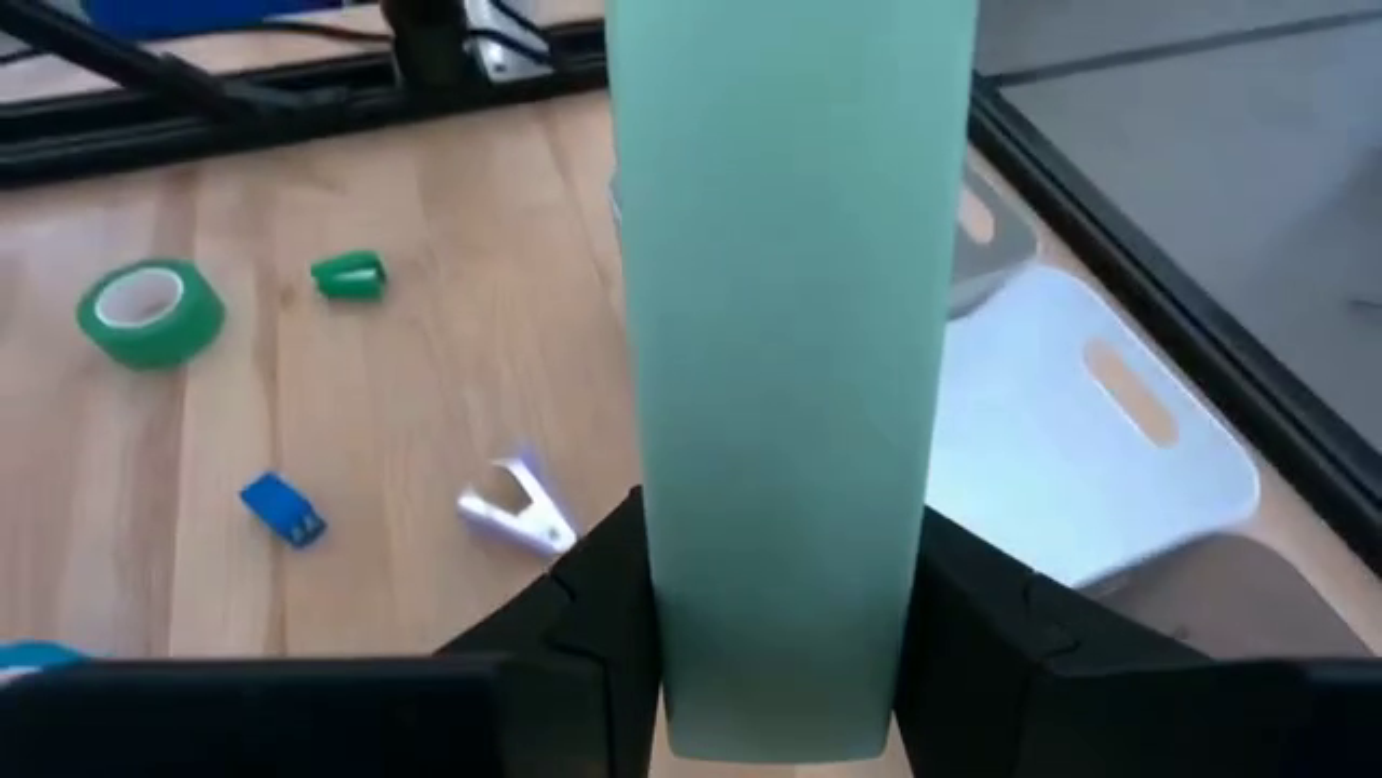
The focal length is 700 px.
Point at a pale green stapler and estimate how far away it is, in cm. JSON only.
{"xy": [789, 349], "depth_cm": 6.6}
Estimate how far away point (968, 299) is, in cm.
33.8
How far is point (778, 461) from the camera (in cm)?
7.1
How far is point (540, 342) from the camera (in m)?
0.399
